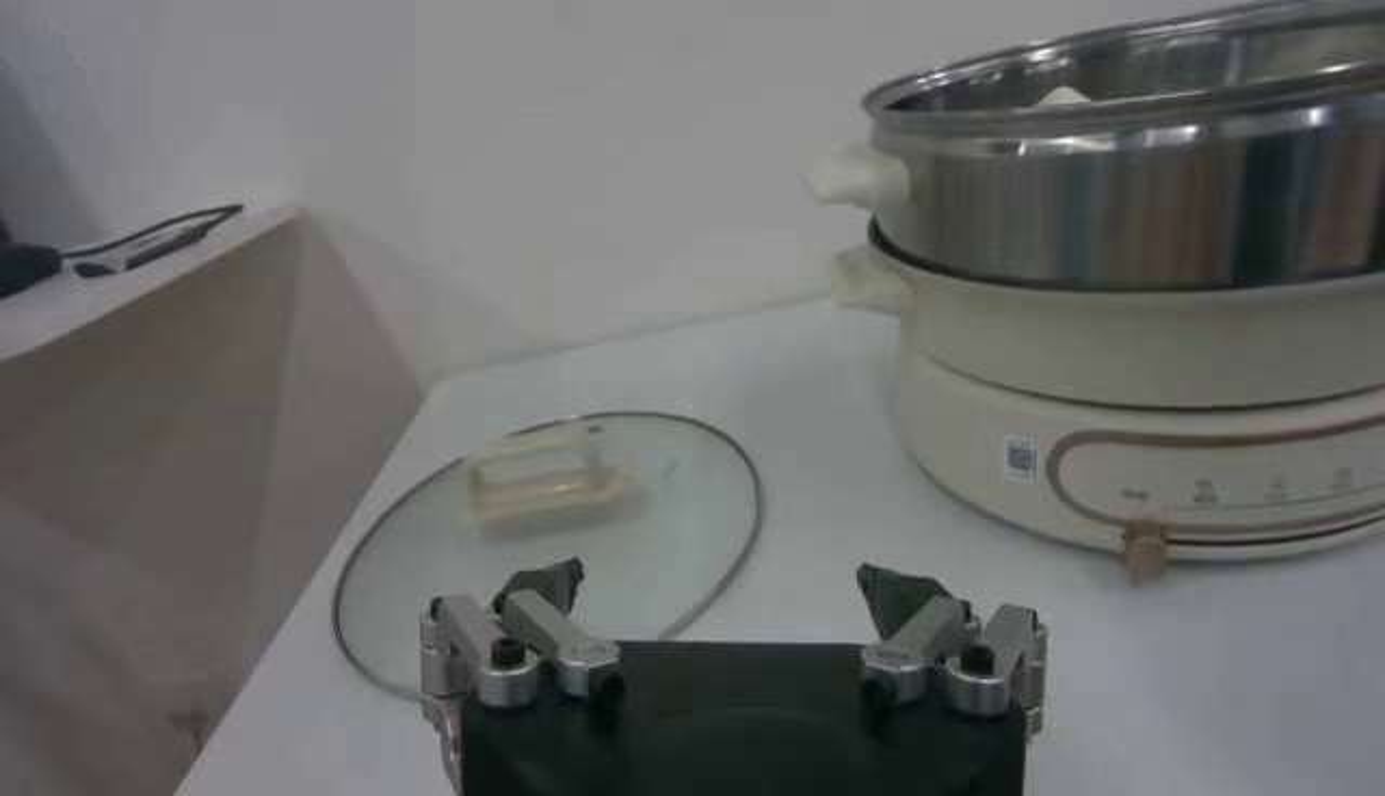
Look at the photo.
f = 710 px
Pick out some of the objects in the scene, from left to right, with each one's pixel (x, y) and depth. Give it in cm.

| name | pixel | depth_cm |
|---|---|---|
| black plastic object | [204, 219] | 60.3 |
| glass pot lid | [658, 513] | 47.0 |
| white electric cooker | [1132, 277] | 27.5 |

